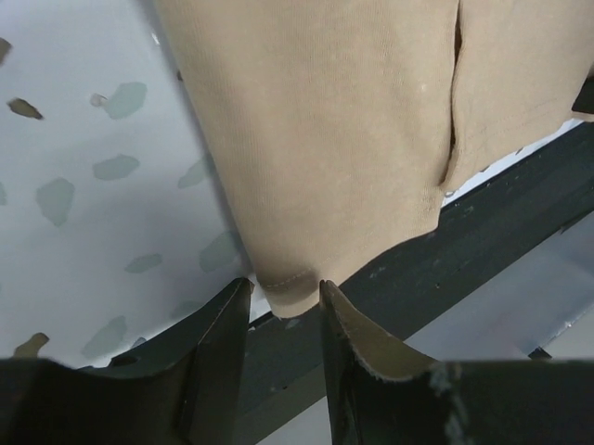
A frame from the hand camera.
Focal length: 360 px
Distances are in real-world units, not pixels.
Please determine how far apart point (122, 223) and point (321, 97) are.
approx. 7.4 centimeters
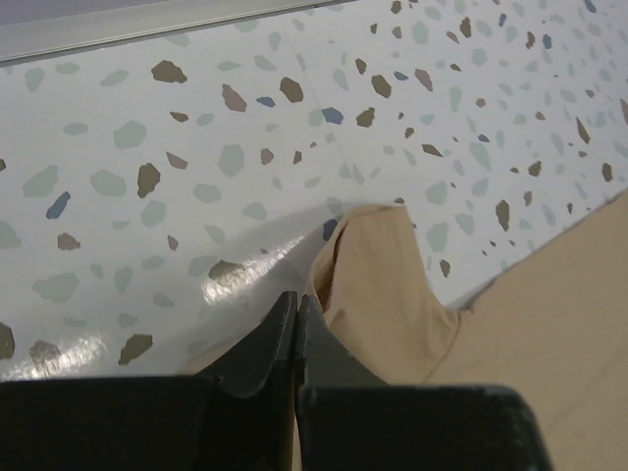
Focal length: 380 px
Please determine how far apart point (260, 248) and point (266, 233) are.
approx. 1.0 centimeters
